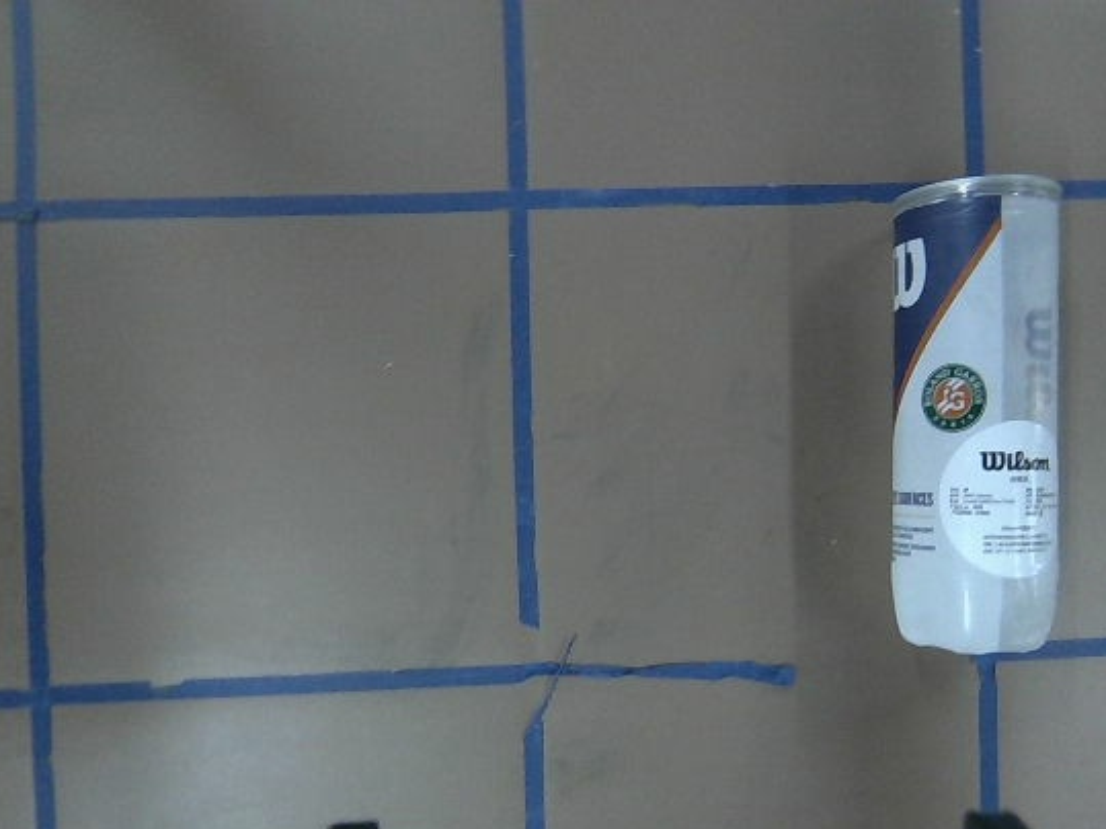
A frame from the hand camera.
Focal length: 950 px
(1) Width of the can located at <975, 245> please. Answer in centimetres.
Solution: About 7.1 centimetres, judging by the image.
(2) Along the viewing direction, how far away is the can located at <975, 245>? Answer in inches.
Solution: It's about 16.6 inches away.
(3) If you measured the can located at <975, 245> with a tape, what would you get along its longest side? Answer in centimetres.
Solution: About 21.3 centimetres, I think.
